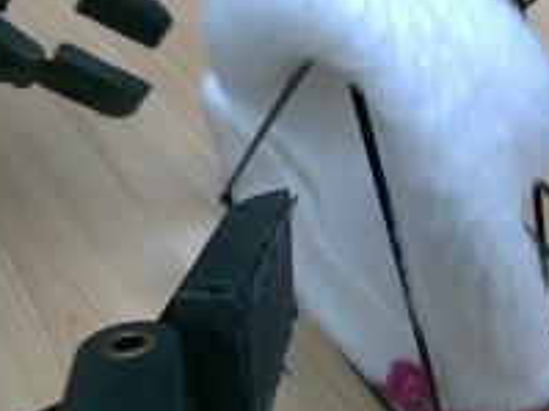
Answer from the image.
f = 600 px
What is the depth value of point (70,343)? Around 30.0 cm
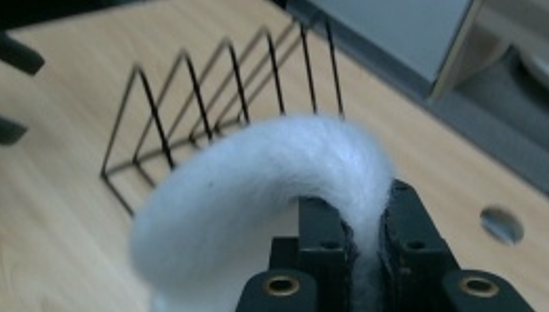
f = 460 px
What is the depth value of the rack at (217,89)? Around 56.0 cm
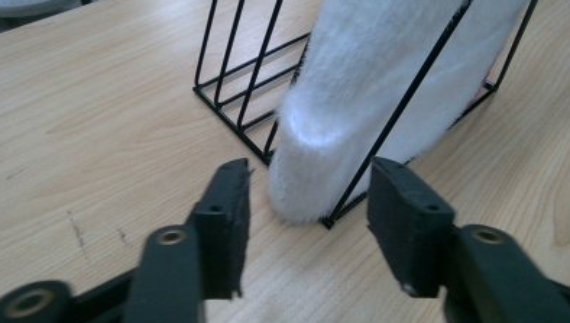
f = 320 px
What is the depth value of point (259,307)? Around 16.1 cm
